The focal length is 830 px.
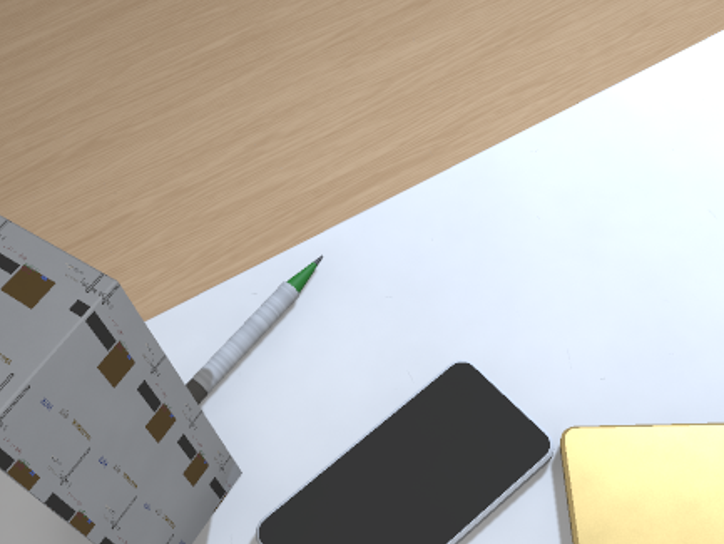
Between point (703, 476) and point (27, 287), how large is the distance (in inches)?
12.96

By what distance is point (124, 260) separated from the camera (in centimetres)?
133.9

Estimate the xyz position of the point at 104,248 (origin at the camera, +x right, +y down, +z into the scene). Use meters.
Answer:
(-0.427, -0.039, 1.358)

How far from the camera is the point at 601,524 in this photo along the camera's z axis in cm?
41.9

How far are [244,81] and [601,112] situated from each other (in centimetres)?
106.4

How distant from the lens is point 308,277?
0.527 m

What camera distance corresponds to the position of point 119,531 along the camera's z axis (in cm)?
38.0

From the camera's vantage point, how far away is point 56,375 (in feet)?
0.981

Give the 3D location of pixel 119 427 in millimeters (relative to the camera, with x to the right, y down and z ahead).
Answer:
(-101, 65, 347)

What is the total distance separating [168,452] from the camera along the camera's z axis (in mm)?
389

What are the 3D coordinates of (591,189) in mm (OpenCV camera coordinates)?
(148, -53, 547)

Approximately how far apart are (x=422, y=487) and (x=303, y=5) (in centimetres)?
137.2

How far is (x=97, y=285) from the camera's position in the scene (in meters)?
0.307

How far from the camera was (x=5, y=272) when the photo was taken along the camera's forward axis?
31.6 centimetres

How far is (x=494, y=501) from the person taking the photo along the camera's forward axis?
43.5 centimetres

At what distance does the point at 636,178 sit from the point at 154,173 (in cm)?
104.9
